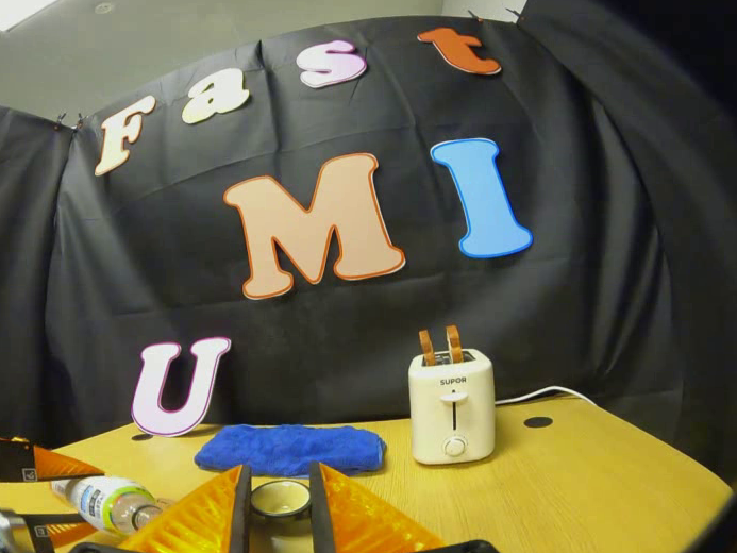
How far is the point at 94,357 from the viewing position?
786 mm

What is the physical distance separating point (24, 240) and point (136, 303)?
572 mm

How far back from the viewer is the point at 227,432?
56.9cm

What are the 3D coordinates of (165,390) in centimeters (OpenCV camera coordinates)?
(-53.2, 34.2, 74.0)

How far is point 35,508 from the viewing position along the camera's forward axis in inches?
7.87

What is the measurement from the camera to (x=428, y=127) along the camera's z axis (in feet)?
2.576

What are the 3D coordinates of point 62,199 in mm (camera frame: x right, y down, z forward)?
(-1149, -409, 906)

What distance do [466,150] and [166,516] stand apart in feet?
2.874

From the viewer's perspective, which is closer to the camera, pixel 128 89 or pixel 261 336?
pixel 261 336

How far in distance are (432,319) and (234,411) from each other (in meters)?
0.543

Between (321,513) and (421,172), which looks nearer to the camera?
(321,513)

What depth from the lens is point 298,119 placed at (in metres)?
0.833

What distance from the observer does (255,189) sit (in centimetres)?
79.9

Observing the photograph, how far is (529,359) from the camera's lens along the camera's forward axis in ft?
2.226

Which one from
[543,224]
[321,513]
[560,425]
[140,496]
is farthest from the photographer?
[543,224]

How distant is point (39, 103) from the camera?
0.853 meters

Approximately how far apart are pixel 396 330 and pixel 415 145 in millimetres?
499

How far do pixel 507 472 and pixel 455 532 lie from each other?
0.519 feet

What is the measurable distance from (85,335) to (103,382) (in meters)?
0.187

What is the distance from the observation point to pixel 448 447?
0.426m

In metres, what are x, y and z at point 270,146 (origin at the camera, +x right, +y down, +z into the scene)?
(-0.235, -0.398, 0.818)

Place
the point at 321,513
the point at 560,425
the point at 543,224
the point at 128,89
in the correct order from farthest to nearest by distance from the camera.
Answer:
the point at 128,89, the point at 543,224, the point at 560,425, the point at 321,513
